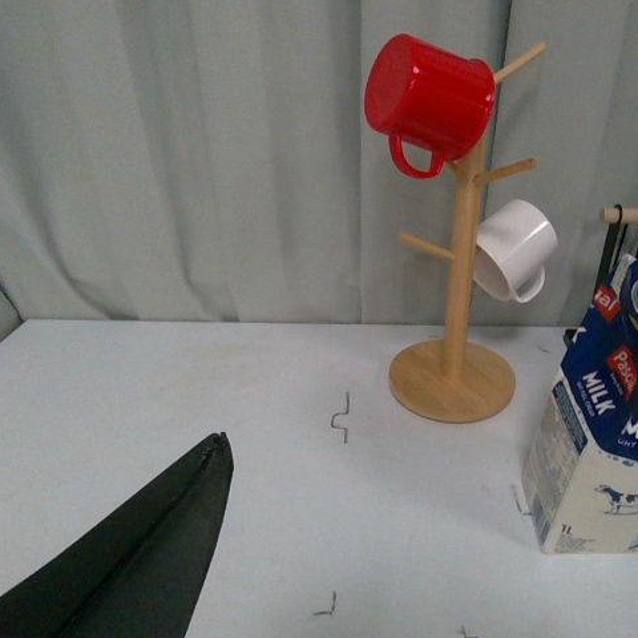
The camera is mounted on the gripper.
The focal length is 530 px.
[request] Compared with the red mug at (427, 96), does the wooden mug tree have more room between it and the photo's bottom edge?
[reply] No
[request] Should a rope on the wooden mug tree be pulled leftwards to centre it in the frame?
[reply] Yes
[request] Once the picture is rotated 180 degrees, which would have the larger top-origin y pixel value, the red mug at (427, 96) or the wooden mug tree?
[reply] The red mug
